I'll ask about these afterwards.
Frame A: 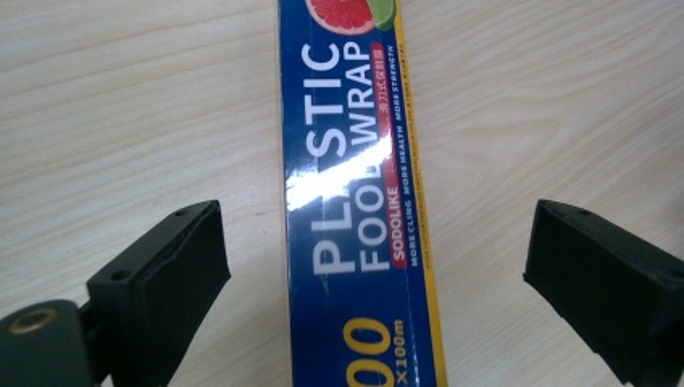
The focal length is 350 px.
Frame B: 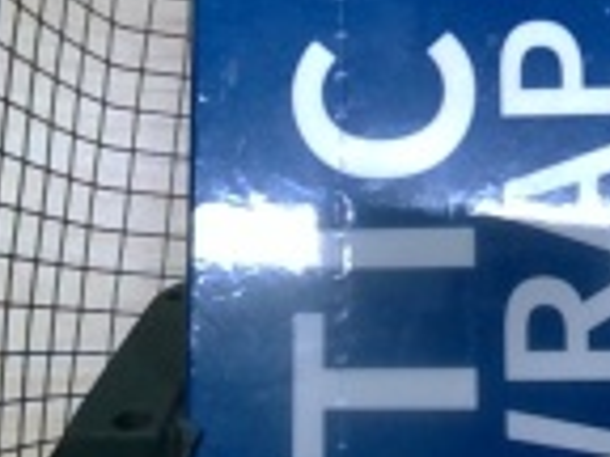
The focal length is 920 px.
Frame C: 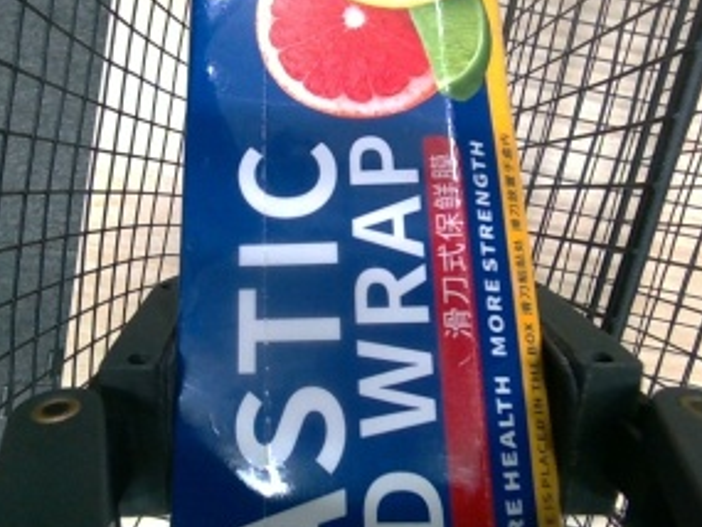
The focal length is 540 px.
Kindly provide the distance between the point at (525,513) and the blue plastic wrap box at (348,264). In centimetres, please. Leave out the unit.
3.5
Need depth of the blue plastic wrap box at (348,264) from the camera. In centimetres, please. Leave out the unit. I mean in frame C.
6.6
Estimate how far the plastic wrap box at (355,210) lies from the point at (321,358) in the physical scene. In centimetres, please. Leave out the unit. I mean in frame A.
4.8
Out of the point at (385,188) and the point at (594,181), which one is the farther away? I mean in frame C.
point at (594,181)
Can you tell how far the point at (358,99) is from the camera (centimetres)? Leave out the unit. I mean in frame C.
7.1
